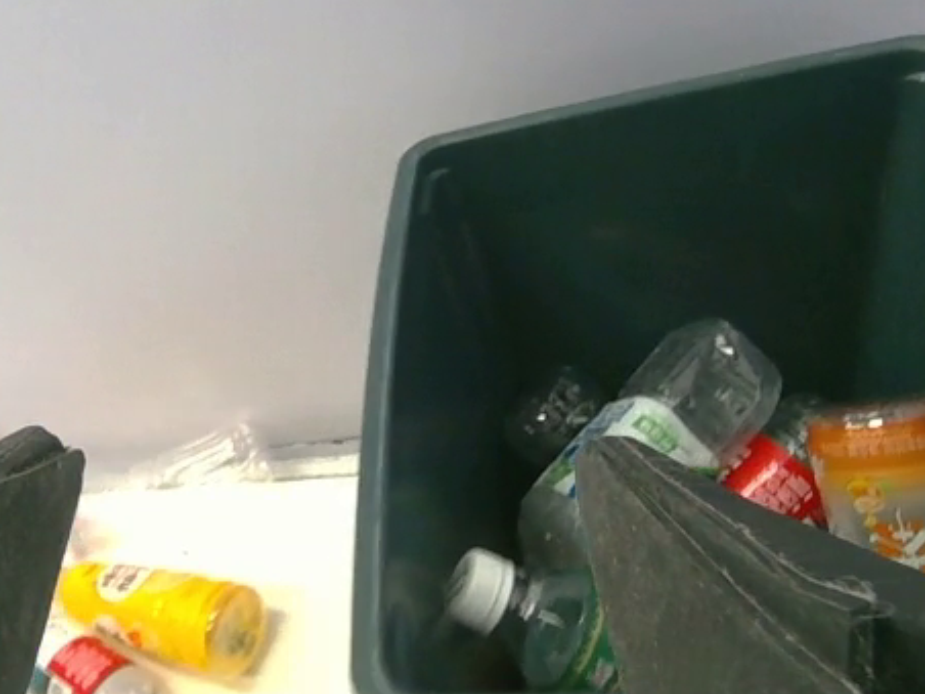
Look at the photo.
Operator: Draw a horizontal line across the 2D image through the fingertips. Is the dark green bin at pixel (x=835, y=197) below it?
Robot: no
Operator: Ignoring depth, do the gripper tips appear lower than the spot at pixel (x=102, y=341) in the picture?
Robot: yes
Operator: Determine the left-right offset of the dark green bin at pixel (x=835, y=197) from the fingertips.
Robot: right by 26.2 cm
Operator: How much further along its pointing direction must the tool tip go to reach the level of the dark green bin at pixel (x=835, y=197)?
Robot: about 26.8 cm
